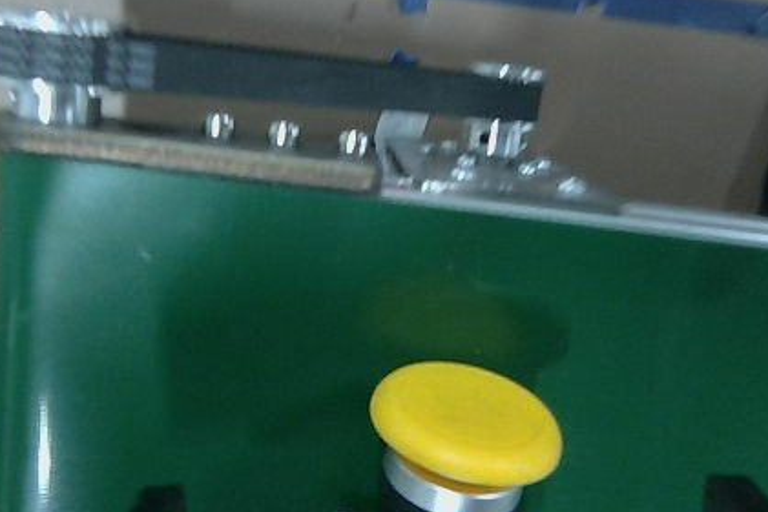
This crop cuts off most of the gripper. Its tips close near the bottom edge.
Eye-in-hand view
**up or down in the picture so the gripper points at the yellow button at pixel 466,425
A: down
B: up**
B: up

